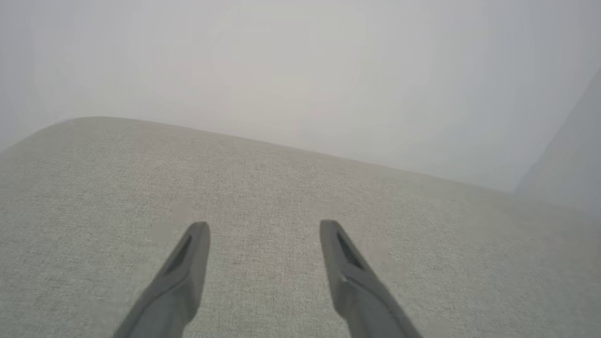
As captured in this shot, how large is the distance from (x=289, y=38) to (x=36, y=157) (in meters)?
0.486

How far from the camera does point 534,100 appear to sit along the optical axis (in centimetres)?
72.4

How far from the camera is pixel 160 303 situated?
0.219ft

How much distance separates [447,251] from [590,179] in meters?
0.806

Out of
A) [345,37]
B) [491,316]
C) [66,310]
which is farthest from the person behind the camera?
[345,37]

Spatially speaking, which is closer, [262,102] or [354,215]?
[354,215]

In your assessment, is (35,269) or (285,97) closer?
(35,269)

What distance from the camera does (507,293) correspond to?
0.981 feet

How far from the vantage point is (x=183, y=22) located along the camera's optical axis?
60.1 cm

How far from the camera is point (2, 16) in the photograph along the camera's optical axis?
0.563 m

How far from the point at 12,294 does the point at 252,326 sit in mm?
168

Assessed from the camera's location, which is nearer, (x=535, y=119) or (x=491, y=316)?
(x=491, y=316)

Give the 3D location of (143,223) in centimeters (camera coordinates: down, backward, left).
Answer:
(5.0, -26.0, 14.4)

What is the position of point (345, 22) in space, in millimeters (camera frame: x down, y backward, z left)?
(-285, -626, -86)

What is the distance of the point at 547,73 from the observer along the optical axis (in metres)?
0.700

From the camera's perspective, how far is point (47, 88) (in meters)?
0.628

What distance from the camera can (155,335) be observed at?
0.060 meters

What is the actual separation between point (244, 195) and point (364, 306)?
0.272m

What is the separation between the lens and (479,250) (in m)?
0.350

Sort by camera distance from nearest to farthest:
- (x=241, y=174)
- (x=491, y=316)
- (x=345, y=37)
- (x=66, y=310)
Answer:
(x=66, y=310) → (x=491, y=316) → (x=241, y=174) → (x=345, y=37)

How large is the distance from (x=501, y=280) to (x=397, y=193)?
0.158 metres

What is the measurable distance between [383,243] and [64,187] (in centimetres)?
33.6

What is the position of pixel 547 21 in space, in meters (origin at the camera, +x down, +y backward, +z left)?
(-0.294, -0.653, -0.491)
